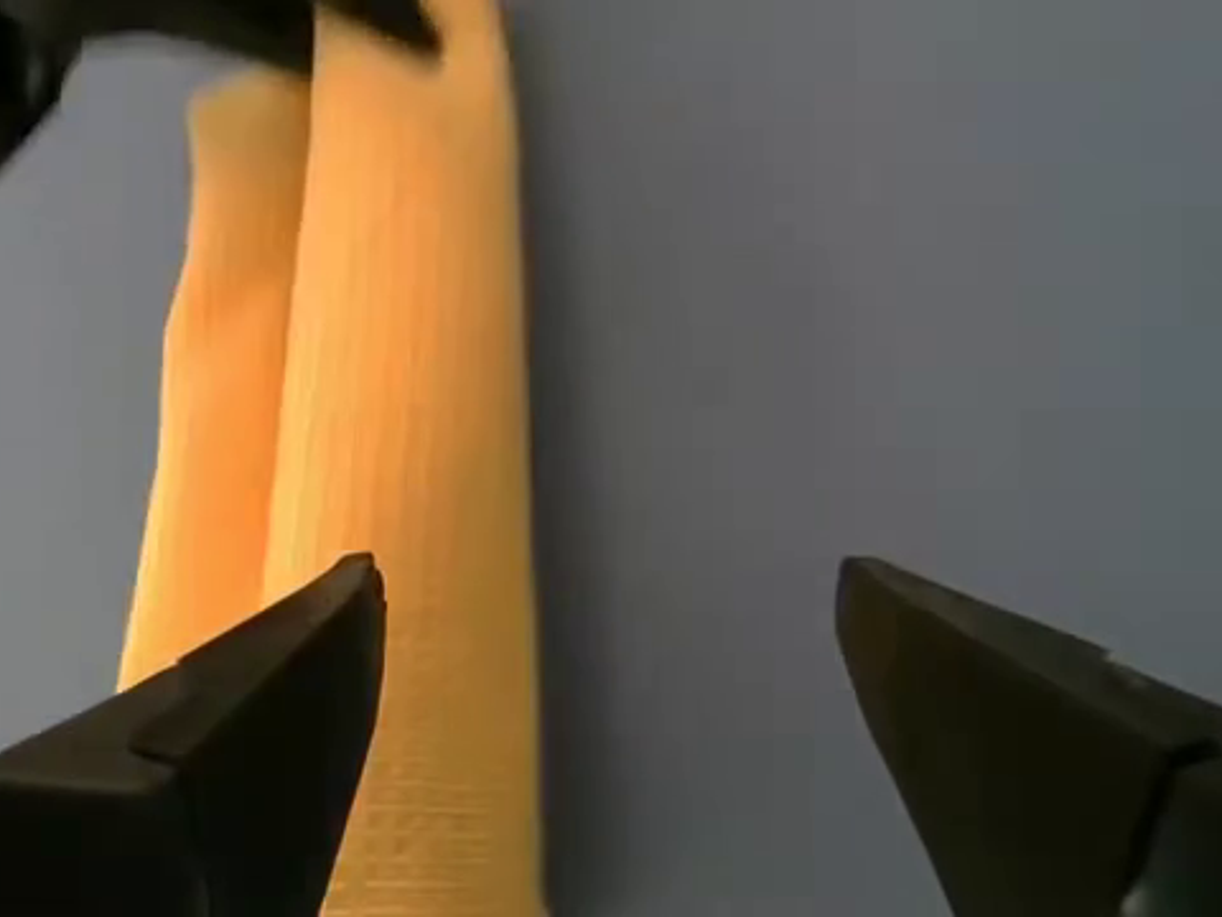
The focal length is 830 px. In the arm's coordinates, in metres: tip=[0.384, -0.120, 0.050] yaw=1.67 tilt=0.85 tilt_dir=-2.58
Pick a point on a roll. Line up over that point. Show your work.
Roll: pixel (403, 383)
Where the gripper would land: (725, 668)
Offset right in the picture ≈ -0.053 m
Offset up in the picture ≈ 0.056 m
Picture right, in the arm's axes = (cos(yaw), sin(yaw)) = (cos(1.67), sin(1.67)) = (-0.099, 0.995)
Picture up, in the arm's axes = (-sin(yaw), cos(yaw)) = (-0.995, -0.099)
Move = offset right · picture right + offset up · picture up = -0.053 · (-0.099, 0.995) + 0.056 · (-0.995, -0.099) = (-0.050, -0.058) m
New position = tip + move = (0.384, -0.120) + (-0.050, -0.058) = (0.334, -0.178) m
Distance to move = √((-0.050)² + (-0.058)²) = 0.077 m
Lined up before the move (within 0.02 m)? 0.077 ≥ 0.02, so no
